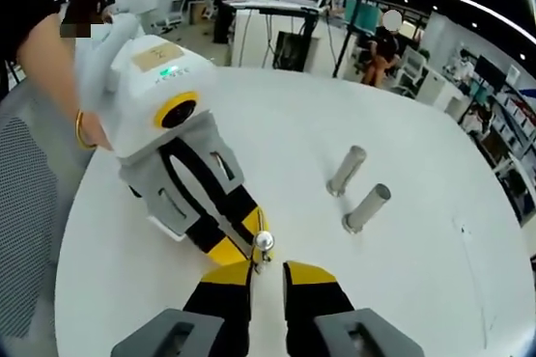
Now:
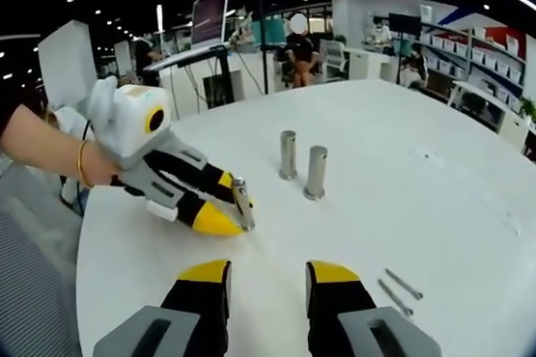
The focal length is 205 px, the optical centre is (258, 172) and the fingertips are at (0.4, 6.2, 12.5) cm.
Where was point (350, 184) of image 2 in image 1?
[389, 229]
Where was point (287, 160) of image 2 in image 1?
[343, 175]
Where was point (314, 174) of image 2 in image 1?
[364, 209]
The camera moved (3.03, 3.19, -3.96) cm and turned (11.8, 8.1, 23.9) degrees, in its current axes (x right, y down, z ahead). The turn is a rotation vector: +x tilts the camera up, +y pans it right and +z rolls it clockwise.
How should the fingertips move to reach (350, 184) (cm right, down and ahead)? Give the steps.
In image 1: (389, 229)
Lens distortion: noticeable, but triangulation still works here
With the camera's turn undone = (389, 229) rotated by (-11.8, -8.1, -23.9) degrees = (377, 217)
Parallax in y = 217 - 184 = 33 px
Pixels from centre = 217 - 172 = 45 px
Depth = (focal length · move down - pixels from centre · move ahead) / parallax = (205 · 3.19 - 45 · (-3.96)) / 33 = (653.95 - (-178.2)) / 33 = 832.15 / 33 = 25.2 cm
Right of the camera ≈ 12.1 cm
Down from the camera ≈ 1.7 cm
Offset = (right, down, depth) - fingertips = (12.1, 1.7, 25.2) - (0.4, 6.2, 12.5) = (11.7, -4.5, 12.7) cm
If I closed now, would that point be between the fingertips? no
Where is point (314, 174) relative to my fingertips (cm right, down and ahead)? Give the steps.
In image 1: (364, 209)
Lens distortion: noticeable, but triangulation still works here
With the camera's turn undone = (364, 209) rotated by (-11.8, -8.1, -23.9) degrees = (347, 209)
Parallax in y = 209 - 174 = 35 px
Pixels from centre = 209 - 172 = 37 px
Depth = (focal length · move down - pixels from centre · move ahead) / parallax = (205 · 3.19 - 37 · (-3.96)) / 35 = (653.95 - (-146.52)) / 35 = 800.47 / 35 = 22.9 cm
Right of the camera ≈ 6.5 cm
Down from the camera ≈ 0.3 cm
Offset = (right, down, depth) - fingertips = (6.5, 0.3, 22.9) - (0.4, 6.2, 12.5) = (6.1, -5.9, 10.4) cm
If I closed now, would that point be between the fingertips? no
